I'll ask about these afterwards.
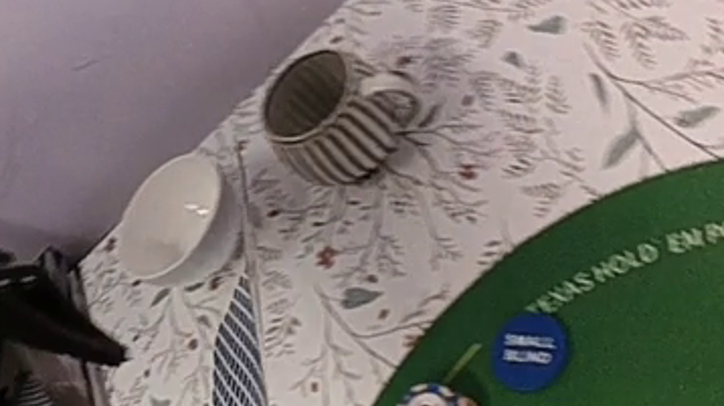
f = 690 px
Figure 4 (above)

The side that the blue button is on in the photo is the right.
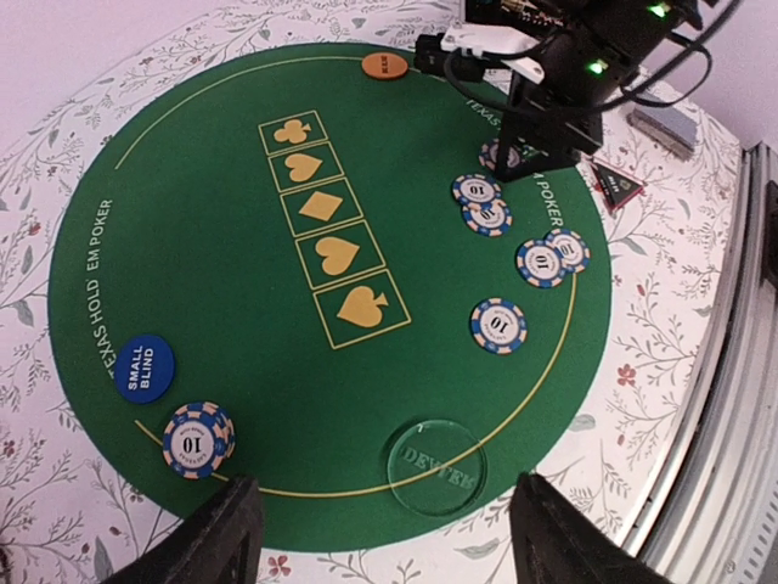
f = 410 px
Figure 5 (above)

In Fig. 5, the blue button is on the left.
